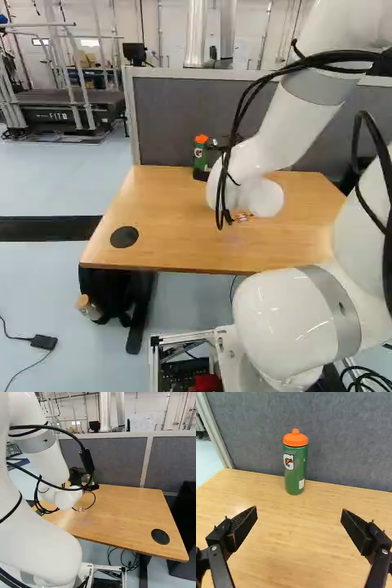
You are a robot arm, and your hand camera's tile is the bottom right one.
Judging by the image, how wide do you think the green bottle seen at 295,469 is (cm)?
6.8 cm
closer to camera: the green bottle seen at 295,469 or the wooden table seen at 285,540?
The wooden table
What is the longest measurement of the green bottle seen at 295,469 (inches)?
8.5 in
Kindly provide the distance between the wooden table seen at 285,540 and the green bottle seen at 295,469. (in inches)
8.0 in
